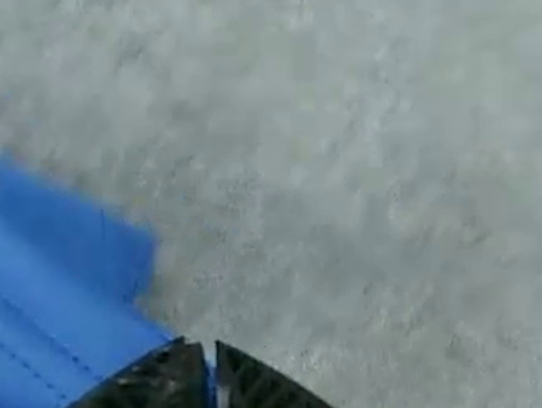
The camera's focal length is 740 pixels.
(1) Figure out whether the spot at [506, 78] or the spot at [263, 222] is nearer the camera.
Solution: When the spot at [263, 222] and the spot at [506, 78] are compared by distance to the camera, the closer is the spot at [263, 222].
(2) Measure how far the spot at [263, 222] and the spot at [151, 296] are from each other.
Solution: The real-world distance between the spot at [263, 222] and the spot at [151, 296] is approximately 2.4 inches.
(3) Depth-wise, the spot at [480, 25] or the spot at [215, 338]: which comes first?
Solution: Comparing how far the spot at [480, 25] and the spot at [215, 338] are from the camera, the nearer is the spot at [215, 338].
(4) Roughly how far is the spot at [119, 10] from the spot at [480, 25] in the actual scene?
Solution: The Euclidean distance from the spot at [119, 10] to the spot at [480, 25] measures 7.2 inches.
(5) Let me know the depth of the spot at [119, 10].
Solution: The camera is separated from the spot at [119, 10] by 12.7 inches.
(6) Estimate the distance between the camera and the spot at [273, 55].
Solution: The z-distance from the camera to the spot at [273, 55] is 13.6 inches.
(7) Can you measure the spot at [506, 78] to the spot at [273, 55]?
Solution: A string stretched from the spot at [506, 78] to the spot at [273, 55] would measure 5.1 inches.
